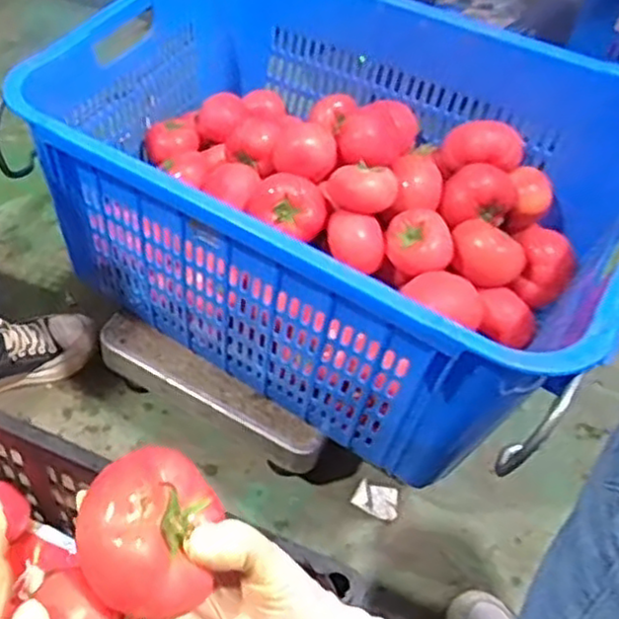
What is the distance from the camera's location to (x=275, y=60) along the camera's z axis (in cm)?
101.2

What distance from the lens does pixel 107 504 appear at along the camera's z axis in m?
0.323

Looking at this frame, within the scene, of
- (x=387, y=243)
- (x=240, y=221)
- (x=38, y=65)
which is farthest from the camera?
(x=387, y=243)

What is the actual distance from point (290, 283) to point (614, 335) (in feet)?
0.844

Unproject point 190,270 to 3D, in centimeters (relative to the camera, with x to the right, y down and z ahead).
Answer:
(-13.4, -4.3, 74.1)

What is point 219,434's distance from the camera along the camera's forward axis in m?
0.963

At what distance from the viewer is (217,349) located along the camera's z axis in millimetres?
835

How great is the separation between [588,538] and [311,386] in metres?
0.296

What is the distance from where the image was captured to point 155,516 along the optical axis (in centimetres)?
32.1

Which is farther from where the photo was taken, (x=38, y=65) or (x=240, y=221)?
(x=38, y=65)

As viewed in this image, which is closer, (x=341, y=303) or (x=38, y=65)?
(x=341, y=303)

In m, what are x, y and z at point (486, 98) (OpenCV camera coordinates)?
(0.200, -0.256, 0.907)

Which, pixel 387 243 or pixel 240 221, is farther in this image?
pixel 387 243

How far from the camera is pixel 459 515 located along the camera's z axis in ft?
3.057

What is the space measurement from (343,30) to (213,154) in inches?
9.22

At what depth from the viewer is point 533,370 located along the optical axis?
56.2 centimetres

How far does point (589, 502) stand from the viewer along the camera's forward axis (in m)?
0.589

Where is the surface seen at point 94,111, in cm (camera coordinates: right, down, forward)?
(-27.5, -25.2, 83.7)

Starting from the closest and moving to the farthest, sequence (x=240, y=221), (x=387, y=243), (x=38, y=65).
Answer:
(x=240, y=221), (x=38, y=65), (x=387, y=243)

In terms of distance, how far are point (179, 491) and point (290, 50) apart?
0.798 metres

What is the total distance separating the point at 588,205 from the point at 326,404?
0.399 meters

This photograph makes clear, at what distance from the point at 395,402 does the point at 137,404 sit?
1.433 feet

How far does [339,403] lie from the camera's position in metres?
0.770
